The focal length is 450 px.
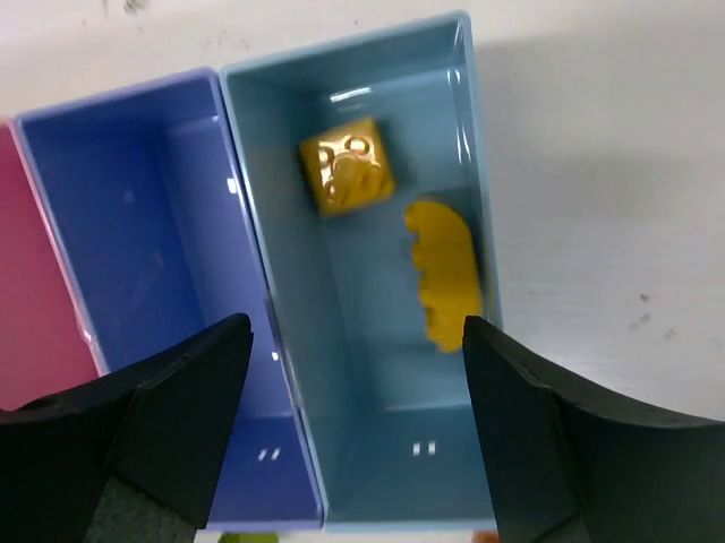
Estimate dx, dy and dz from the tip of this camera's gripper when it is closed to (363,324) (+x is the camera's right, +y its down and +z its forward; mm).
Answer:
(1, 8, 70)

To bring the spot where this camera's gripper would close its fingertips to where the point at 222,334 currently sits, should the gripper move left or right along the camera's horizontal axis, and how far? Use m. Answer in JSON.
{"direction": "left", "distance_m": 0.036}

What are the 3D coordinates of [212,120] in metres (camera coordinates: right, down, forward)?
(-0.074, -0.069, 0.205)

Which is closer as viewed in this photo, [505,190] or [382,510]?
[382,510]

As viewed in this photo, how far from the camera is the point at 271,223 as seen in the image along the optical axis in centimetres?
14.8

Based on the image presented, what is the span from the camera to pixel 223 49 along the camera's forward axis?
199 millimetres

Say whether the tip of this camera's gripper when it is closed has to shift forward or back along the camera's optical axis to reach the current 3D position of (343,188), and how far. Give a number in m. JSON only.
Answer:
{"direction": "forward", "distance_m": 0.029}

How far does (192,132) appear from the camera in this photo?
0.677ft

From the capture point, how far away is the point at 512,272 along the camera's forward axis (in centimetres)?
20.4

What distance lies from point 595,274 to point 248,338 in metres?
0.152

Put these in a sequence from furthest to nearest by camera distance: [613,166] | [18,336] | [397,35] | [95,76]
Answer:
[18,336] > [95,76] > [613,166] > [397,35]

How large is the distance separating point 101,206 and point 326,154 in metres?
0.091

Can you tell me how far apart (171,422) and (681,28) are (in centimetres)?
21.8

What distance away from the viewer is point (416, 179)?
19.7cm

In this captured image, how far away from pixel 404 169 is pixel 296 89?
2.22 inches

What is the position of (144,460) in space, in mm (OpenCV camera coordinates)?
(-43, 36, 82)

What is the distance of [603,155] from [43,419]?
201 mm

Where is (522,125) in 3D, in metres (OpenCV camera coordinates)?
(0.064, -0.061, 0.188)

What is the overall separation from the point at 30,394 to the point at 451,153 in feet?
0.901

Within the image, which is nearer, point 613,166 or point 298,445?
point 613,166

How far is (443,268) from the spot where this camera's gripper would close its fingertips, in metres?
0.046

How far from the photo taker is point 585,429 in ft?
0.208

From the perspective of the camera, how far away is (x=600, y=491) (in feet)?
0.197

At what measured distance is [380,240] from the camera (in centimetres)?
20.8

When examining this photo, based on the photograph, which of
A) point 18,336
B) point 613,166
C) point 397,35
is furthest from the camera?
point 18,336

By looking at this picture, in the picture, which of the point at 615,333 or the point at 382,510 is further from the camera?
the point at 615,333

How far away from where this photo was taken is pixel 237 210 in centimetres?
21.4
